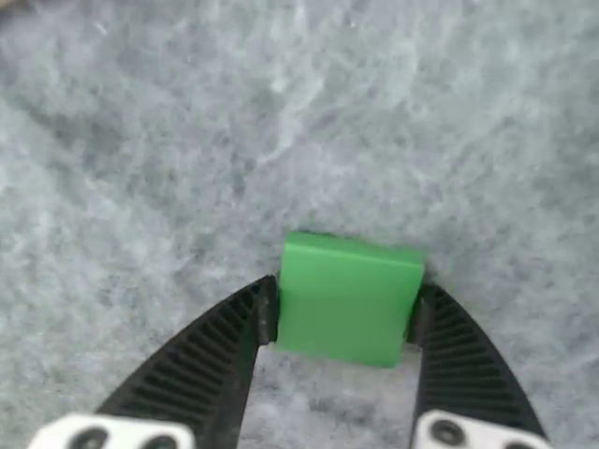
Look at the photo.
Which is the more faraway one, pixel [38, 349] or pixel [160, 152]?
pixel [38, 349]
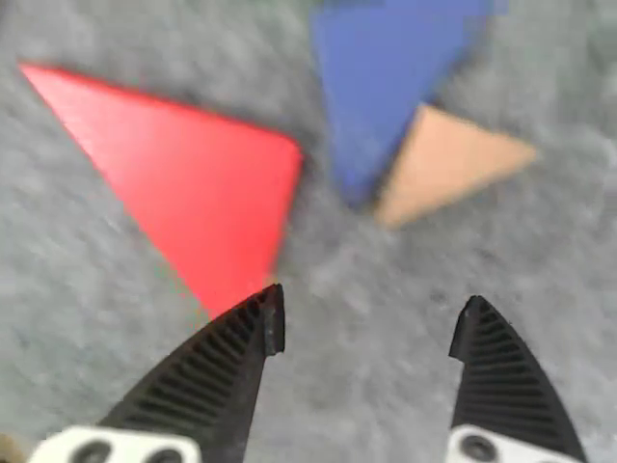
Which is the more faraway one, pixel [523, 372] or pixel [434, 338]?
pixel [434, 338]
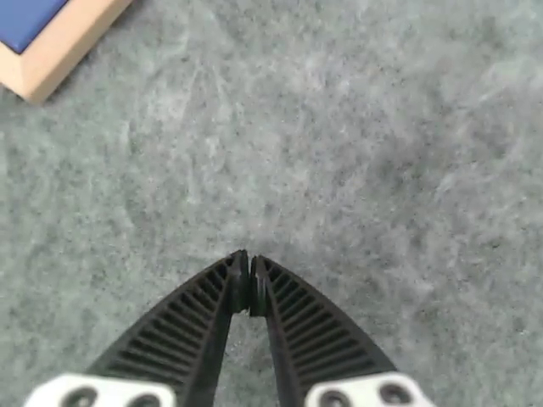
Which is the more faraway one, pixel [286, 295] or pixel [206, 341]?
pixel [286, 295]
